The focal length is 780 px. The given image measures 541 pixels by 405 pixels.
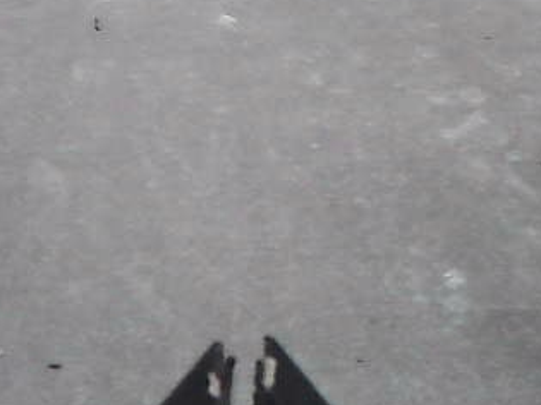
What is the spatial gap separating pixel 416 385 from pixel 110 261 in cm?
12.0

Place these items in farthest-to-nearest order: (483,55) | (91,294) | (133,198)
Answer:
(483,55) → (133,198) → (91,294)

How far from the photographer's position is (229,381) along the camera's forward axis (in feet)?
0.362

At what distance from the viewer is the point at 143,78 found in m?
0.407

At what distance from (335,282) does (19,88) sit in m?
0.194

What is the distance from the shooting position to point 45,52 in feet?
1.370

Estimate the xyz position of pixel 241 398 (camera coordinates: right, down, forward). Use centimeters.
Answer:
(-0.4, 2.8, 11.2)

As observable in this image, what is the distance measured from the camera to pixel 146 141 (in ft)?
1.187

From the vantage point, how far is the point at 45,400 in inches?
9.61

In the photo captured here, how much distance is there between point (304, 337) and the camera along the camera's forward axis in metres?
0.277

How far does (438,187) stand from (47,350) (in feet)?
0.619

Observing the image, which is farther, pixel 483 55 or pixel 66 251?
pixel 483 55

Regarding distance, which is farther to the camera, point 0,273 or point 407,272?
point 407,272

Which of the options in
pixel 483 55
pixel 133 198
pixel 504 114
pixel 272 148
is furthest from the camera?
pixel 483 55

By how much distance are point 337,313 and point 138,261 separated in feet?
0.255

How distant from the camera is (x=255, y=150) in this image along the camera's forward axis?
366mm

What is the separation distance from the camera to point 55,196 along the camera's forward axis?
0.323 meters

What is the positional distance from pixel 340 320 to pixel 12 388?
0.377ft

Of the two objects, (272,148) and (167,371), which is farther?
(272,148)

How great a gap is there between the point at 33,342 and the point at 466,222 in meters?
0.186

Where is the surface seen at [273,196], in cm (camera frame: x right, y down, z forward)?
(0.1, -0.3, 34.0)

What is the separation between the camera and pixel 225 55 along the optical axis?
437 millimetres

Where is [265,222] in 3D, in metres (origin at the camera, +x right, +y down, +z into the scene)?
(-0.002, 0.008, 0.325)
